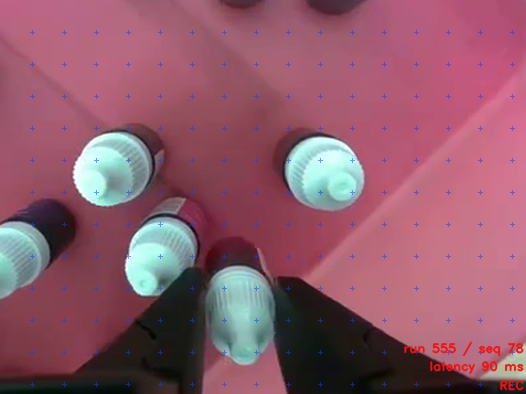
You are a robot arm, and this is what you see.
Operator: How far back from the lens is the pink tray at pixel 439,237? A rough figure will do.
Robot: 14cm
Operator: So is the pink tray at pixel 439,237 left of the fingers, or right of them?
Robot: right
